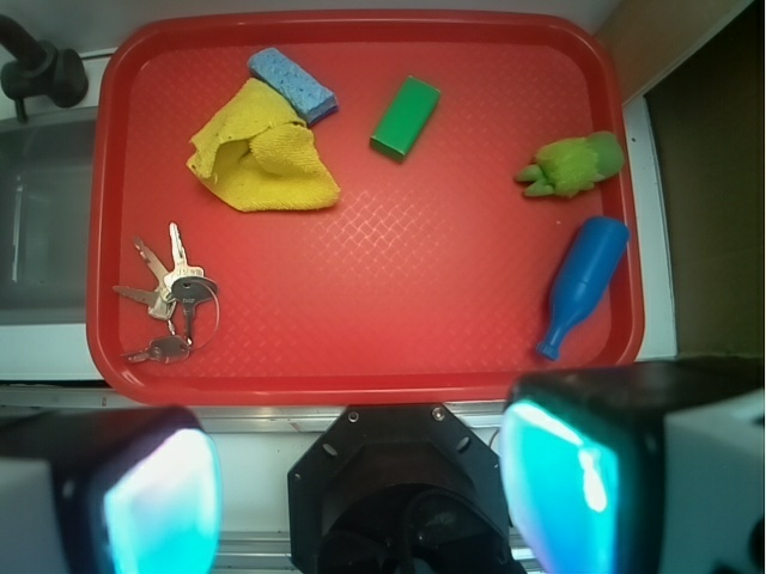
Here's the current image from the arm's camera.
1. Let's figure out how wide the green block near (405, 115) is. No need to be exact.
3 centimeters
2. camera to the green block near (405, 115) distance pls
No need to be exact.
29 centimeters
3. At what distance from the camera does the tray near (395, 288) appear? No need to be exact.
29 centimeters
